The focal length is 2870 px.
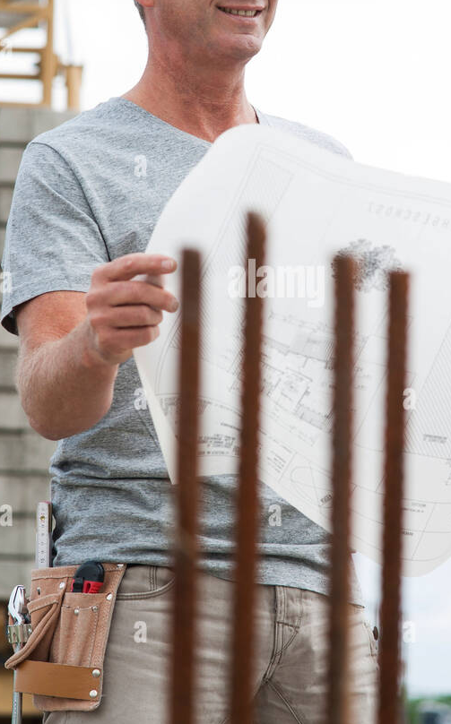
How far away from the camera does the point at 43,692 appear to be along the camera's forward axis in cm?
449

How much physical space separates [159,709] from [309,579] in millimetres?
517

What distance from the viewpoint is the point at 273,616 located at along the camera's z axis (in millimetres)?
4708

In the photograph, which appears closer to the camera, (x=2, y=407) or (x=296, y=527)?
(x=296, y=527)

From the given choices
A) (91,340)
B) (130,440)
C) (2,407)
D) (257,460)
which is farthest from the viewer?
(2,407)

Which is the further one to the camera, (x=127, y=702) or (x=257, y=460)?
(x=127, y=702)

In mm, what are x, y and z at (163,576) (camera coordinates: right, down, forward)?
(-98, 341, 4566)

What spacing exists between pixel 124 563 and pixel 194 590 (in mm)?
1855

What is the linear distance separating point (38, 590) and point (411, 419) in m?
1.12

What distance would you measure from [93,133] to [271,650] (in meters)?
0.98

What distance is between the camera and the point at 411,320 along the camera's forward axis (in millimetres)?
3721

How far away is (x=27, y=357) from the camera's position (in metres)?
4.38

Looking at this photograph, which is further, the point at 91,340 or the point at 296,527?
the point at 296,527

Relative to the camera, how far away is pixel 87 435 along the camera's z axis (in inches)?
187

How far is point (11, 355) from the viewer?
1210 inches

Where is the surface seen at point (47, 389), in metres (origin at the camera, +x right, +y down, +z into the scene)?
(-0.26, 0.04, 4.21)

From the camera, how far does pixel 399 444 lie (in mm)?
2958

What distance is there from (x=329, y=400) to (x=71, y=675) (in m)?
0.86

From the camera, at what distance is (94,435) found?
4.74 metres

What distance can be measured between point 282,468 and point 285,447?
85 mm

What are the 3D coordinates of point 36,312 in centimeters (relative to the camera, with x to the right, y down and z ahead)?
(-30, -8, 450)

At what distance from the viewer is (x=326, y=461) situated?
393cm

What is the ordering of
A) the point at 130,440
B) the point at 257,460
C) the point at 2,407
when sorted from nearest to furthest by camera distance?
the point at 257,460 → the point at 130,440 → the point at 2,407
